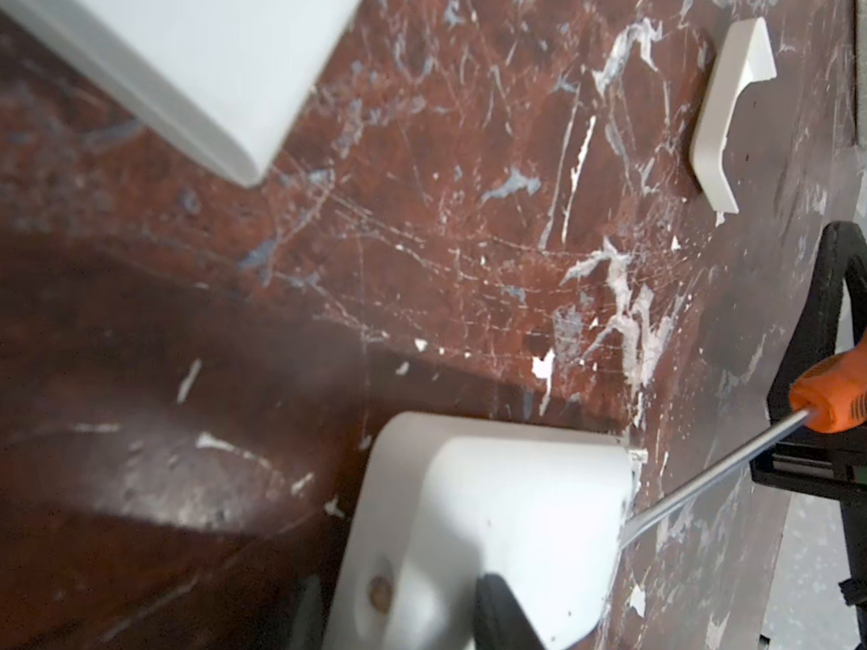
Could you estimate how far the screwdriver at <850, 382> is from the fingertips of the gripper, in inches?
7.9 inches.
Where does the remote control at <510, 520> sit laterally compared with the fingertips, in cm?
2.3 centimetres to the right, more or less.
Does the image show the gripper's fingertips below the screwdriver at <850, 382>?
Yes.
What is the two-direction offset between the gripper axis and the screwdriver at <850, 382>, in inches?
Shift 6.7 inches to the right and 1.1 inches down.
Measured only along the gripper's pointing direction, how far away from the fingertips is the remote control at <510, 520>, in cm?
Roughly 1.4 centimetres ahead of the tips.
